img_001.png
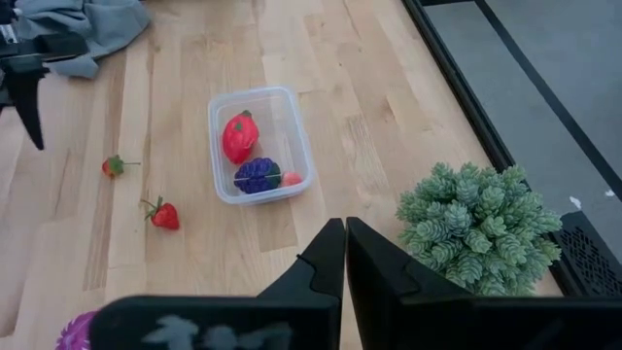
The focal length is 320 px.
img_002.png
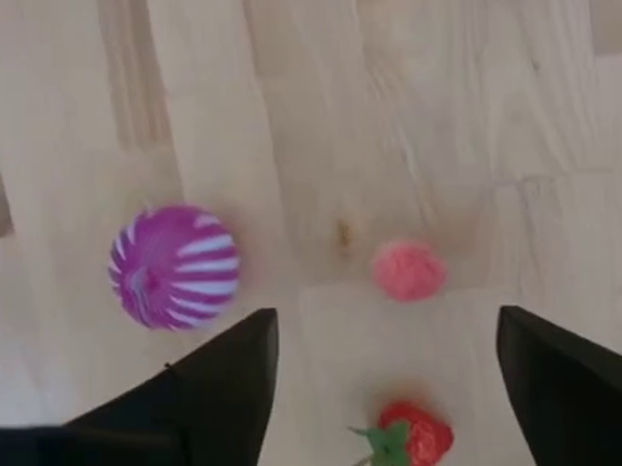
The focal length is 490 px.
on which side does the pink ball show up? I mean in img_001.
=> Left
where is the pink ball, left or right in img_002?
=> Right
